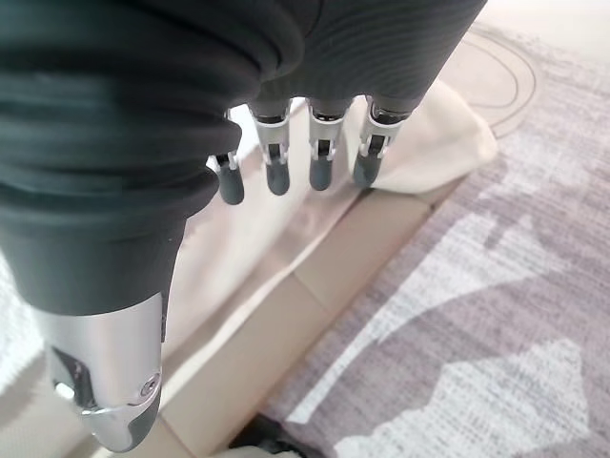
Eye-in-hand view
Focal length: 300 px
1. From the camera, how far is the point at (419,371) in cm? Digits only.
55.4
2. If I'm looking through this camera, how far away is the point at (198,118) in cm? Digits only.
5.6
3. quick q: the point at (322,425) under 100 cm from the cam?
yes
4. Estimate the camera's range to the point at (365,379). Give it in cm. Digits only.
55.7
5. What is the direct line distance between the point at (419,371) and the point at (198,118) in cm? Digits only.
61.4
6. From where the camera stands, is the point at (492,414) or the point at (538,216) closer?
point at (492,414)
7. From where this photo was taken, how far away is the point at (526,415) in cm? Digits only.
50.4
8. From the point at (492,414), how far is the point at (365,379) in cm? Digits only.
21.1
